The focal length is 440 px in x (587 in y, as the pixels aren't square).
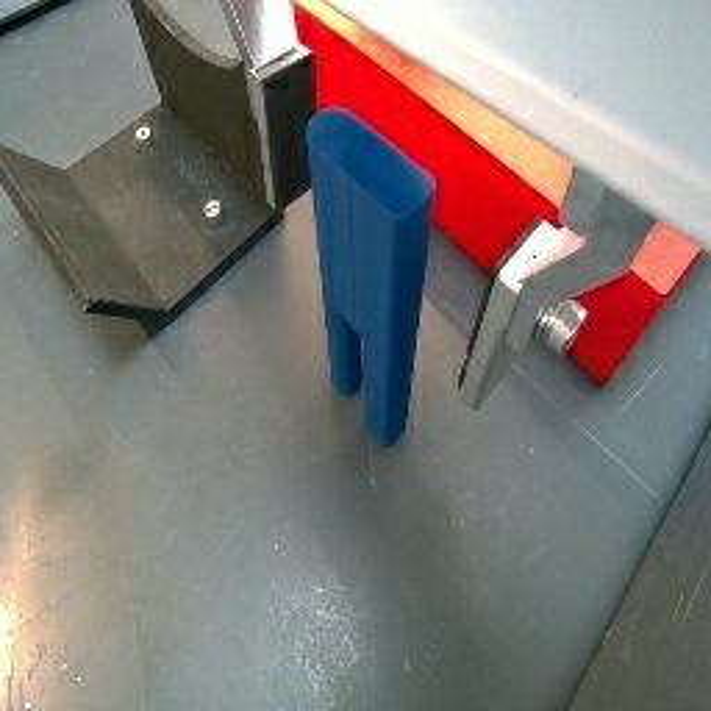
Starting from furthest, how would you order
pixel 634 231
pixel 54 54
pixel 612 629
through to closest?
1. pixel 54 54
2. pixel 612 629
3. pixel 634 231

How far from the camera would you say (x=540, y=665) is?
15.2cm

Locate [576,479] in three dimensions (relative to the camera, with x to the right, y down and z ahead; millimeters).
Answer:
(95, 38, 179)

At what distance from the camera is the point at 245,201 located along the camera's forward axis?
24.5 cm

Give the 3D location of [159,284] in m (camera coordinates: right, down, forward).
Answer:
(-0.096, -0.028, 0.222)

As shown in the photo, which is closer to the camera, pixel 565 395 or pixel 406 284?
pixel 406 284

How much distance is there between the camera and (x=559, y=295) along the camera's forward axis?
0.099 meters

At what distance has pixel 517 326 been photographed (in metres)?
0.110

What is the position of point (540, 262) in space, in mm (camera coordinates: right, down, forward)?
(45, -17, 101)

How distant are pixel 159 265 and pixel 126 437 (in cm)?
7.2

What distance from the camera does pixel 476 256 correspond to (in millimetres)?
226

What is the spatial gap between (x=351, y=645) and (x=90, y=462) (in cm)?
12.7

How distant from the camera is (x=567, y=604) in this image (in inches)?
6.28

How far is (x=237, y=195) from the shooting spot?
0.247 m

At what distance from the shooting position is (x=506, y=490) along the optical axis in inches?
7.03

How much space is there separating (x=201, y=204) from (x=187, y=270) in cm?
3.7

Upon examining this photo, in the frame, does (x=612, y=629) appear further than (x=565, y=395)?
No

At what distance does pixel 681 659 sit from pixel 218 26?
0.394 meters

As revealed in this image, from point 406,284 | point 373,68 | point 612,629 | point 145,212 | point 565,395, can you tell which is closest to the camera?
point 406,284

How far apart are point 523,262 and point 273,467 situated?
0.401ft

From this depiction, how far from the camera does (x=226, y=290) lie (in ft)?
0.749

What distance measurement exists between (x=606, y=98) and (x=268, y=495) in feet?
0.512

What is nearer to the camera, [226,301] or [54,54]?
[226,301]
